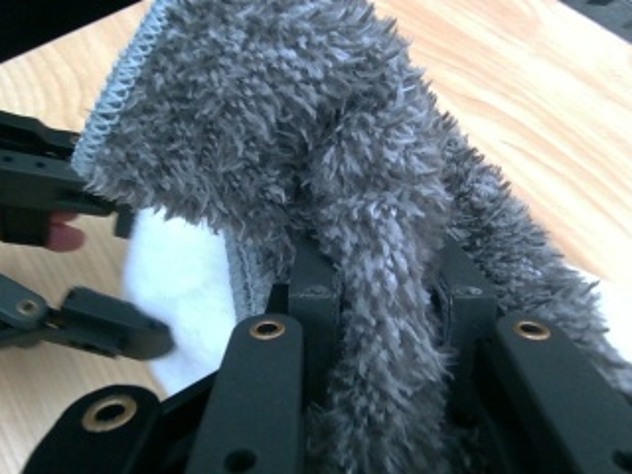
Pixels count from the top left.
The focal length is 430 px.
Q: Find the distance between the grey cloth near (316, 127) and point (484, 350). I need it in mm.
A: roughly 53 mm
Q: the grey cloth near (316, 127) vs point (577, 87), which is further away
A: That would be point (577, 87).
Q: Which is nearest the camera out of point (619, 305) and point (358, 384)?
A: Point (358, 384), by the look of it.
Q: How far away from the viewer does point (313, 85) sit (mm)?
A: Maybe 86 mm.
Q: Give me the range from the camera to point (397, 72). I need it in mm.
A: Maybe 85 mm.
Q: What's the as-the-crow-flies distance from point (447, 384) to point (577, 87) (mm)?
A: That's roughly 295 mm.
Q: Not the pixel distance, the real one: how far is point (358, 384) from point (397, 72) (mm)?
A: About 60 mm, straight-line.
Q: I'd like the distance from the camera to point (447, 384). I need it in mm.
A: It's about 76 mm away.
